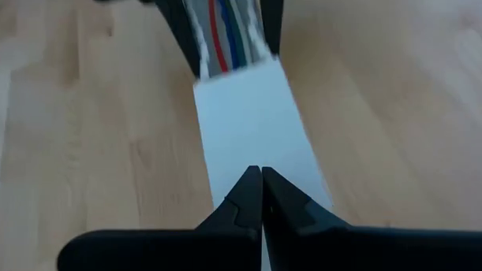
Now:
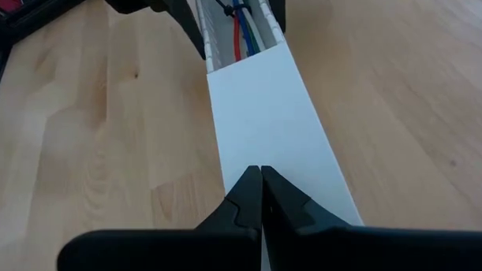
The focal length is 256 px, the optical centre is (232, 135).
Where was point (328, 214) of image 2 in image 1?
on the gripper
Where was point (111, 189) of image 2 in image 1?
[91, 144]
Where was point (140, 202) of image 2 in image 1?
[120, 154]
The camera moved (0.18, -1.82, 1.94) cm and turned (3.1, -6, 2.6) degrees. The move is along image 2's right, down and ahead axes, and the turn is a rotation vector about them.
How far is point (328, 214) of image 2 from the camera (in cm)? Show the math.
In image 1: it moves with the camera, so can't triangulate
Depth by eye ≈ 6.4 cm
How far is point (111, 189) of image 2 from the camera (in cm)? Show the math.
In image 1: (91, 144)
Lens distortion: small
With the camera's turn undone = (91, 144) rotated by (-3.1, 6, -2.6) degrees = (125, 163)
Disparity in y = 163 - 189 = -26 px
Pixels from centre = 163 - 135 = 28 px
Depth = (focal length × move down - pixels from centre × move ahead) / disparity = (256 × (-1.82) - 28 × 1.94) / (-26) = (-465.92 - 54.32) / (-26) = -520.24 / (-26) = 20.0 cm
